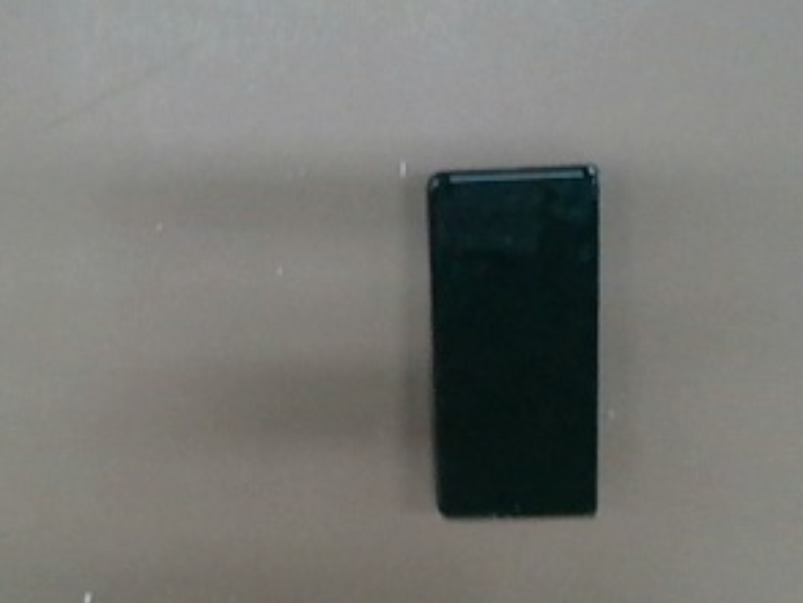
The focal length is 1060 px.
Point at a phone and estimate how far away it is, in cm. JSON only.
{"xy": [511, 228], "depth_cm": 44.6}
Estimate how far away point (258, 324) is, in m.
0.470
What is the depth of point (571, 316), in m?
0.454
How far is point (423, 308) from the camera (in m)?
0.467
